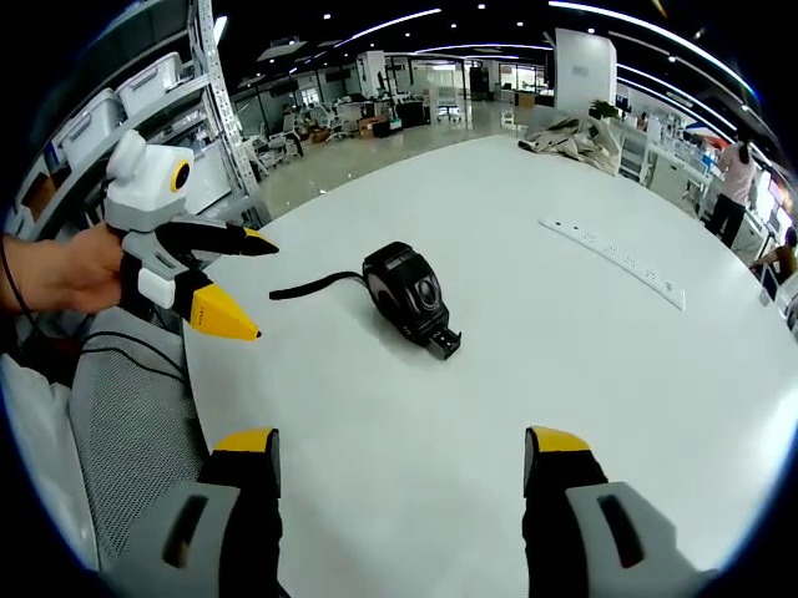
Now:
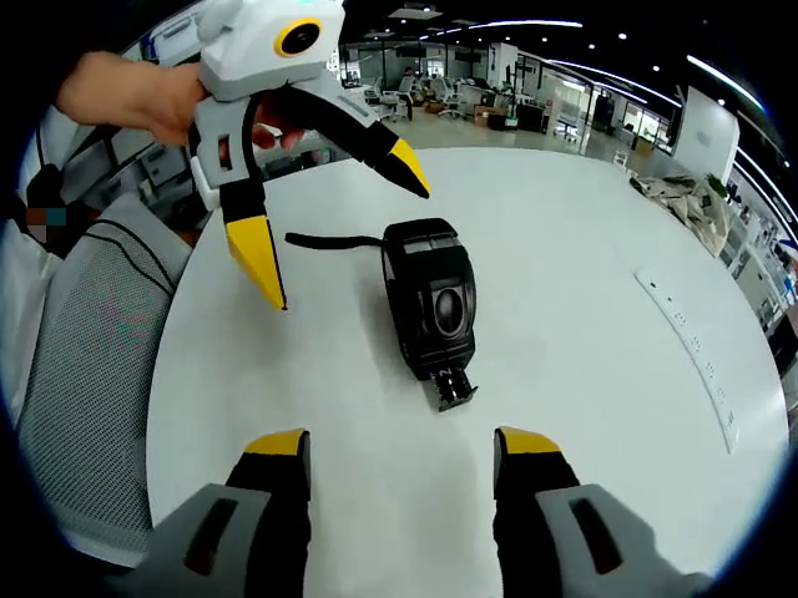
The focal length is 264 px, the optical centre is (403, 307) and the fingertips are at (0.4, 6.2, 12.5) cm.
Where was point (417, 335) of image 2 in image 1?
[413, 314]
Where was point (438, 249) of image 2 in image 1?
[406, 261]
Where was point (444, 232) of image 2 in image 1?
[405, 249]
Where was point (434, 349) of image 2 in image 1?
[425, 321]
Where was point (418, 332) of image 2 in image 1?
[413, 312]
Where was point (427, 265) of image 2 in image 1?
[405, 271]
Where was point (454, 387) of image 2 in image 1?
[447, 340]
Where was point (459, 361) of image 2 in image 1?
[442, 323]
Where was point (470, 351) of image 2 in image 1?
[446, 314]
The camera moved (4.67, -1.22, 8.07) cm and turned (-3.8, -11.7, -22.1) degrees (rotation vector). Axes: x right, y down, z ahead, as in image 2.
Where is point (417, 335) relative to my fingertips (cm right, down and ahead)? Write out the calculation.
Match in image 1: (413, 314)
Lens distortion: small
With the camera's turn undone = (413, 314) rotated by (3.8, 11.7, 22.1) degrees = (467, 311)
Disparity in x = 467 - 417 = 50 px
Pixels from centre = 467 - 403 = 64 px
Depth = (focal length × move right - pixels from centre × move ahead) / disparity = (264 × 4.67 - 64 × 8.07) / 50 = (1232.88 - 516.48) / 50 = 716.4 / 50 = 14.3 cm
Right of the camera = (x - centre x) × depth / focal length = (417 - 403) × 14.3 / 264 = 0.8 cm
Down from the camera = (y - centre y) × depth / focal length = (335 - 307) × 14.3 / 264 = 1.5 cm
From the fingertips = (right, down, depth) - fingertips = (0.8, 1.5, 14.3) - (0.4, 6.2, 12.5) = (0.4, -4.7, 1.8) cm
Would closing now pinch that exact spot? no
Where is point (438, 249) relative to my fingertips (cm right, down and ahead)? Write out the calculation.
Match in image 1: (406, 261)
Lens distortion: small
With the camera's turn undone = (406, 261) rotated by (3.8, 11.7, 22.1) degrees = (481, 257)
Disparity in x = 481 - 438 = 43 px
Pixels from centre = 481 - 403 = 78 px
Depth = (focal length × move right - pixels from centre × move ahead) / disparity = (264 × 4.67 - 78 × 8.07) / 43 = (1232.88 - 629.46) / 43 = 603.42 / 43 = 14.0 cm
Right of the camera = (x - centre x) × depth / focal length = (438 - 403) × 14.0 / 264 = 1.9 cm
Down from the camera = (y - centre y) × depth / focal length = (249 - 307) × 14.0 / 264 = -3.1 cm
From the fingertips = (right, down, depth) - fingertips = (1.9, -3.1, 14.0) - (0.4, 6.2, 12.5) = (1.5, -9.3, 1.5) cm
Would closing now pinch that exact spot? no
